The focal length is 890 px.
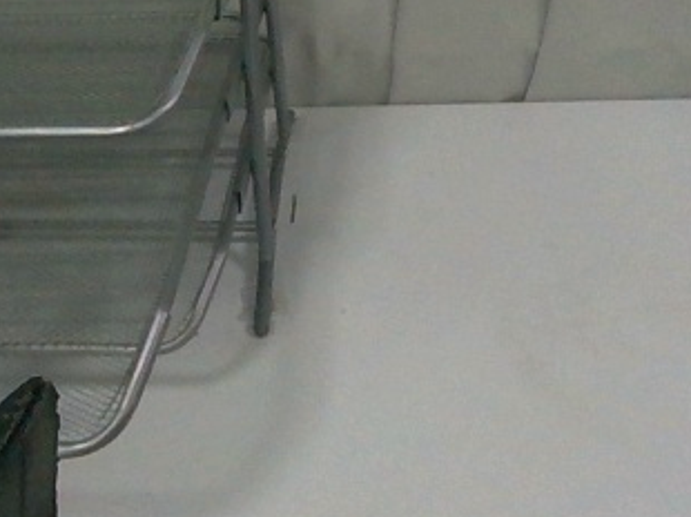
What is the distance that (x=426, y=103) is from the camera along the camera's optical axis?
2.506 ft

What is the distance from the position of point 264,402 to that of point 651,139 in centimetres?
41.0

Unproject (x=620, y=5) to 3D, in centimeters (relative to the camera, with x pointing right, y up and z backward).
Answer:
(22.1, 20.4, -70.5)

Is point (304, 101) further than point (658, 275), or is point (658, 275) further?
point (304, 101)

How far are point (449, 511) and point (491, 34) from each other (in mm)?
426

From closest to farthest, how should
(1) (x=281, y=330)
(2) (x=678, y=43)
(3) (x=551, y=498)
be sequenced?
1. (3) (x=551, y=498)
2. (1) (x=281, y=330)
3. (2) (x=678, y=43)

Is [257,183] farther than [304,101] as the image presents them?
No

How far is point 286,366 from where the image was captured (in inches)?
19.86

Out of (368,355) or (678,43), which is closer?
(368,355)

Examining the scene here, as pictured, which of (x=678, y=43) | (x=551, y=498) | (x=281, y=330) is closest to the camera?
(x=551, y=498)

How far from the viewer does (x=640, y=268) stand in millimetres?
580

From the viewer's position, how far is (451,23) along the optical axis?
2.330 feet

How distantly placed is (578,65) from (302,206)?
276mm

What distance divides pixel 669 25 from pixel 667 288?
0.273 m

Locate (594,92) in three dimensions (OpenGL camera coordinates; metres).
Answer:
(0.212, 0.143, -0.758)

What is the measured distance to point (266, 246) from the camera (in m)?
0.543

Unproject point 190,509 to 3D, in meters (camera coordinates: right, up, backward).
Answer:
(-0.073, -0.117, -0.425)

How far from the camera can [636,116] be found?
29.48 inches

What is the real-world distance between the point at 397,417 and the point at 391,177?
24.4cm

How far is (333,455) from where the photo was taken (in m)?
0.452

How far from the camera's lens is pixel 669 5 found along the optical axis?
712mm

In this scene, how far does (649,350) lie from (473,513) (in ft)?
0.526

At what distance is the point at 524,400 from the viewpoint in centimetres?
48.5
